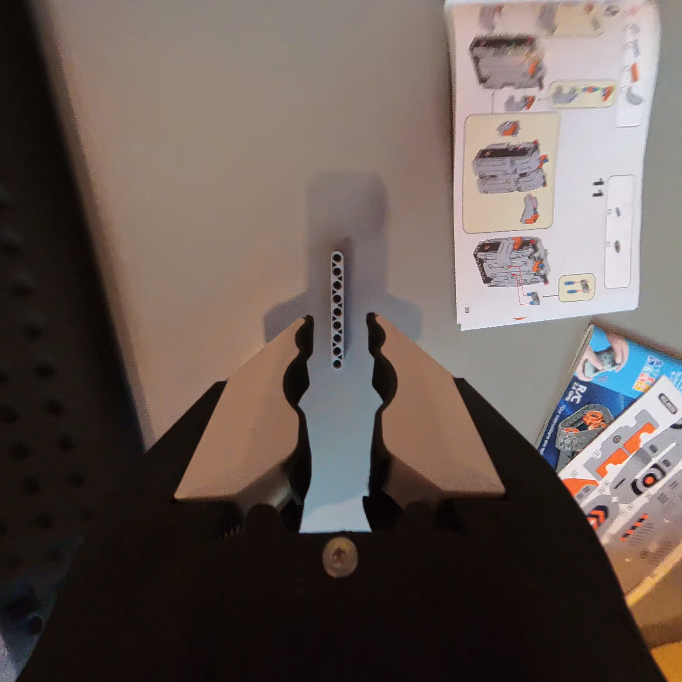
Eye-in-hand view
(1) For this image, determine the depth of the blue leaflet near (597, 382). Write numbers in words.
Solution: twenty-one centimetres
(2) Depth estimate for the open instruction booklet near (547, 160), please. Write numbers in words.
Solution: nineteen centimetres
(3) What's the 3D distance the sticker sheet near (633, 469) to the blue leaflet near (597, 382)? Write numbers in words.
Solution: eight centimetres
